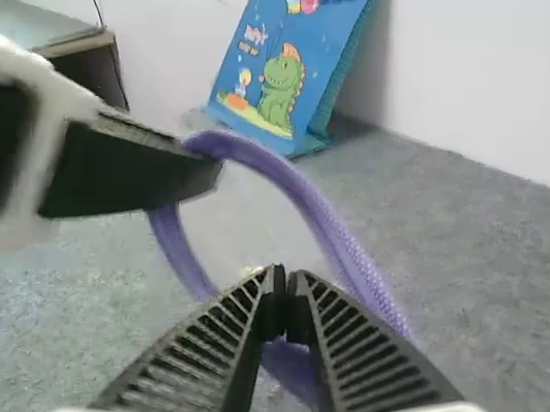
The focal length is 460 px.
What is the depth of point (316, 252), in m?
0.41
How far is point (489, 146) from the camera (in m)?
0.53
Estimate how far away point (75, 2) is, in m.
1.20
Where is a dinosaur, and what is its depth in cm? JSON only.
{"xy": [284, 68], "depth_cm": 57.6}
